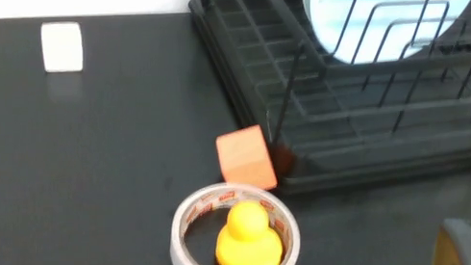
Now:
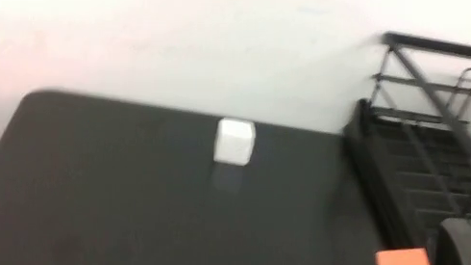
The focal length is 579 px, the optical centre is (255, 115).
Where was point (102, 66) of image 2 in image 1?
out of view
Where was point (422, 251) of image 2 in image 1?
[258, 127]
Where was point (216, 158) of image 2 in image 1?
[48, 68]
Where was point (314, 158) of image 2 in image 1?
[157, 44]
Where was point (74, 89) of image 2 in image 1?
out of view
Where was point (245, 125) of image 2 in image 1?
[71, 26]
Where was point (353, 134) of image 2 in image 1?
[197, 9]
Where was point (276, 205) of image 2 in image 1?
[118, 107]
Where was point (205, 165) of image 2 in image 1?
[39, 77]
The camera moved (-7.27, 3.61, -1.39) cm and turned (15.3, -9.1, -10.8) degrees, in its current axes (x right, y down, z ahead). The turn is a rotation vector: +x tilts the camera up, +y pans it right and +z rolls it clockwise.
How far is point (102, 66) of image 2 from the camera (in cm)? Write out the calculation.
Match in image 1: out of view, so can't triangulate
Depth by eye ≈ 68.2 cm
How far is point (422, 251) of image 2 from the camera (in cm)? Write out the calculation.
Match in image 1: (258, 127)
Lens distortion: small
Without the rotation = (258, 127) rotated by (-15.3, 9.1, 10.8) degrees = (335, 296)
Disparity in x = 335 - 422 = -87 px
Pixels from centre = 335 - 255 = 80 px
Depth = (focal length * move right - pixels from centre * move ahead) / disparity = (579 * (-7.27) - 80 * (-1.39)) / (-87) = (-4209.33 - (-111.2)) / (-87) = -4098.13 / (-87) = 47.1 cm
